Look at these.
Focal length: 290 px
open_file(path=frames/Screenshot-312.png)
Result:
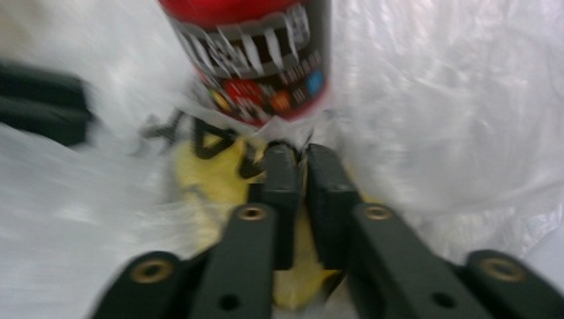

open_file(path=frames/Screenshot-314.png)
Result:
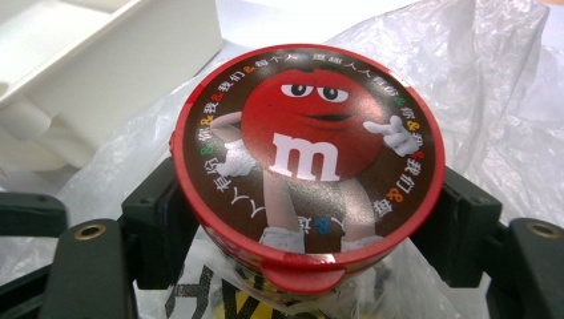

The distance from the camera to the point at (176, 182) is 7.7 centimeters.
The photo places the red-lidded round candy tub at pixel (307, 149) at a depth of 7.2 centimeters.
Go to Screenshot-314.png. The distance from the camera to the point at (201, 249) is 15.4 centimeters.
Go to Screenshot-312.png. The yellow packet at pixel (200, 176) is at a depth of 11.5 centimeters.
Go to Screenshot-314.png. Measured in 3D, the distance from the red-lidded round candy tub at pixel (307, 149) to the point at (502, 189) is 15.1 centimeters.
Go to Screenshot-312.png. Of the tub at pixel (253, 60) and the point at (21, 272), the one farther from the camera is the point at (21, 272).
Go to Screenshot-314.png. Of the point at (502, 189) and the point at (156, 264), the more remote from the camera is the point at (502, 189).
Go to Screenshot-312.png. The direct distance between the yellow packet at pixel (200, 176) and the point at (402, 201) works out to 8.0 centimeters.
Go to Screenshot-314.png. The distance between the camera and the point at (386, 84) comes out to 8.6 centimeters.
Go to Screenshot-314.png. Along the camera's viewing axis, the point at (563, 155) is 17.6 centimeters out.
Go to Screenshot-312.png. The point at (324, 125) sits 12.5 centimeters from the camera.
